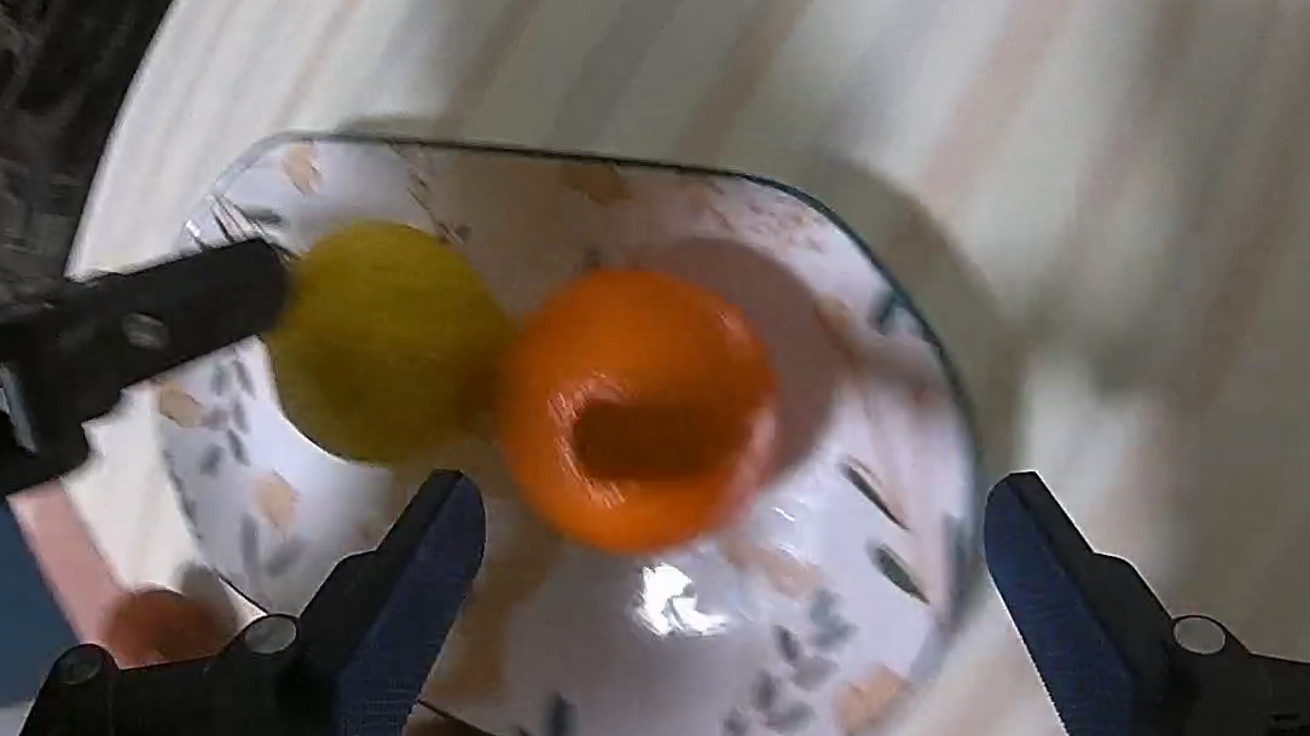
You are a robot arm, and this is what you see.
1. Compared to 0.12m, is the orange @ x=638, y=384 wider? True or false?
false
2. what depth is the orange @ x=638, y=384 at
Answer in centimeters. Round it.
approximately 14cm
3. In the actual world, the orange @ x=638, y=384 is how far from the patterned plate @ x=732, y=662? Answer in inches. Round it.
approximately 3in
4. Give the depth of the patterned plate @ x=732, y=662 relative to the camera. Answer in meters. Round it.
approximately 0.17m
